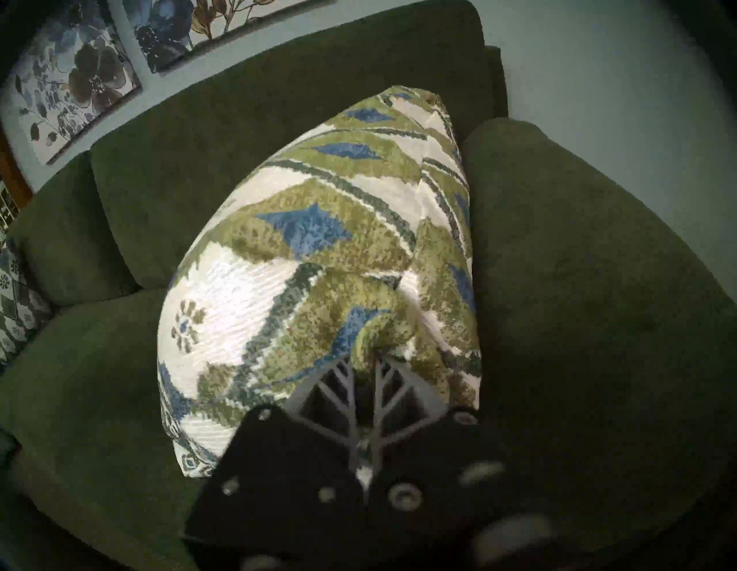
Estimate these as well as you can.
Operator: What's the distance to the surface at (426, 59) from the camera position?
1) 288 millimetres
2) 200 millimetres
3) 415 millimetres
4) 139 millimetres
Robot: 3)
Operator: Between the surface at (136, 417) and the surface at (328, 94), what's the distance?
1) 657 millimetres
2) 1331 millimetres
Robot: 1)
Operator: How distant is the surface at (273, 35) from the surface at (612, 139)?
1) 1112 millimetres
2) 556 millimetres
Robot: 1)
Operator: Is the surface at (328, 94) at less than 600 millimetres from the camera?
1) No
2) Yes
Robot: 2)
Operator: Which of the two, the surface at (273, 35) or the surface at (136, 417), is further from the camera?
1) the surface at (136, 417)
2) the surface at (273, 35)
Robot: 2)
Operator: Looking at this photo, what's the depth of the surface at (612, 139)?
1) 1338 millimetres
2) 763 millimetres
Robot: 2)
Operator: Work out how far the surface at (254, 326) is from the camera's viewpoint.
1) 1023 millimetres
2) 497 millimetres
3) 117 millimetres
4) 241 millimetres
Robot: 3)
